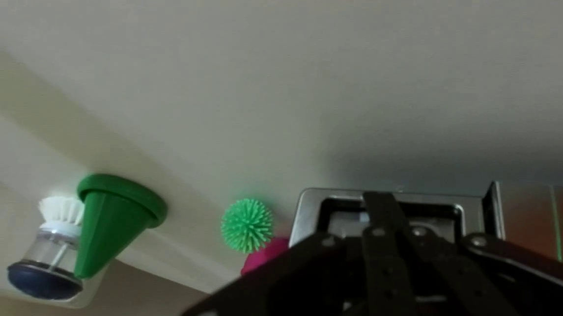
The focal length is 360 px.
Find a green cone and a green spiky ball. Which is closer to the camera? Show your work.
Green cone: at (125, 209), depth ≈ 28.0 cm
Green spiky ball: at (247, 219), depth ≈ 25.0 cm
Depths: 25.0 < 28.0
Closer to the camera: green spiky ball
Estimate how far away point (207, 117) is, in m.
0.198
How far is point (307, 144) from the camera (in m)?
0.201
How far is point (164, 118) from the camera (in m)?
0.206
